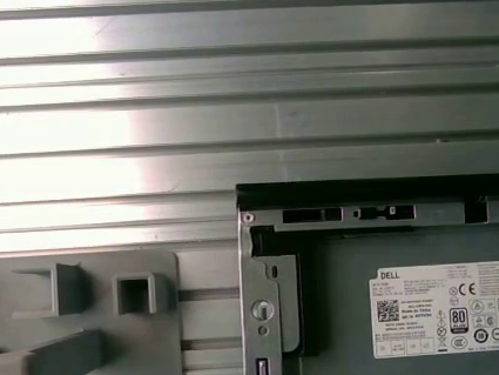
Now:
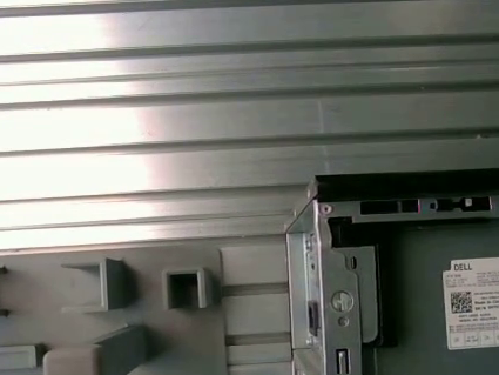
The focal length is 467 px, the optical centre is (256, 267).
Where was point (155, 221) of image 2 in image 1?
[112, 226]
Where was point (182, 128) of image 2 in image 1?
[139, 133]
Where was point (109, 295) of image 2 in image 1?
[60, 301]
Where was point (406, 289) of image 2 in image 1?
[332, 298]
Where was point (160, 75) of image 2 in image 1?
[117, 80]
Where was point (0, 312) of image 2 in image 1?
out of view
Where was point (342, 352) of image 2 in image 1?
[262, 361]
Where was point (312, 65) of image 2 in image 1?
[270, 69]
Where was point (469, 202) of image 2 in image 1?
[393, 211]
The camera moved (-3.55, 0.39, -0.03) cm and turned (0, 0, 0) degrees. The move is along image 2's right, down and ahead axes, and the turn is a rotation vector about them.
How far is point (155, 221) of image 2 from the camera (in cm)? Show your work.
Match in image 1: (112, 226)
Lens distortion: small
With the camera's turn undone = (112, 226) rotated by (0, 0, 0) degrees = (112, 226)
Parallax in x = 112 - 155 = -43 px
Pixels from centre = 112 - 256 = -144 px
Depth = (focal length * move right - pixels from centre * move ahead) / parallax = (467 * (-3.55) - (-144) * (-0.03)) / (-43) = (-1657.85 - 4.32) / (-43) = -1662.17 / (-43) = 38.7 cm
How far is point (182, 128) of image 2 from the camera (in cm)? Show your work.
Match in image 1: (139, 133)
Lens distortion: small
With the camera's turn undone = (139, 133) rotated by (0, 0, 0) degrees = (139, 133)
Parallax in x = 139 - 182 = -43 px
Pixels from centre = 139 - 256 = -117 px
Depth = (focal length * move right - pixels from centre * move ahead) / parallax = (467 * (-3.55) - (-117) * (-0.03)) / (-43) = (-1657.85 - 3.51) / (-43) = -1661.36 / (-43) = 38.6 cm
